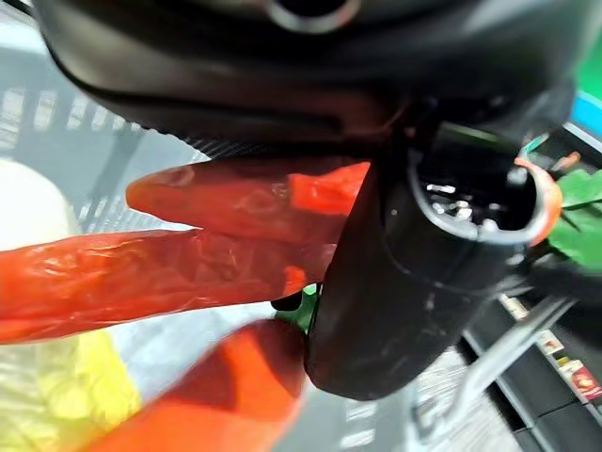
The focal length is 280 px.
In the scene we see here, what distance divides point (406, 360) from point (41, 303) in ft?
0.363

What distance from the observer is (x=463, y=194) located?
0.198ft

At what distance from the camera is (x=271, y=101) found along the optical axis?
0.179ft

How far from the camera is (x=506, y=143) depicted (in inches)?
2.16

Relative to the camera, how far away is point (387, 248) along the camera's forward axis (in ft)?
0.202

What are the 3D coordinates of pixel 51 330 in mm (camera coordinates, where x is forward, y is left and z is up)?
(92, 86, -29)

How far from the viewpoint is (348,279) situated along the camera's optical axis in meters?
0.074

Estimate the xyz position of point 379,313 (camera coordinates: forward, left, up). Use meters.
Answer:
(0.071, -0.016, -0.018)

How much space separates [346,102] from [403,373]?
74 millimetres

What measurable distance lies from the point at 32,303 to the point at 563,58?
0.141 m

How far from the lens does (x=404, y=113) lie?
0.186ft

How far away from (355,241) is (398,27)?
42mm

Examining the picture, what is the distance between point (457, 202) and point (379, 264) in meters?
0.021

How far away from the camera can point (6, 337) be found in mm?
89

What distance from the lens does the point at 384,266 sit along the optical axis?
0.209ft

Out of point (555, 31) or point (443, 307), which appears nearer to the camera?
point (555, 31)

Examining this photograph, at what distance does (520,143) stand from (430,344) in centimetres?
5.1

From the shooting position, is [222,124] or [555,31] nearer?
[555,31]

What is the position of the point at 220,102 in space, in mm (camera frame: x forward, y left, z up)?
(56, 19, 27)

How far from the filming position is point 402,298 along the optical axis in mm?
66
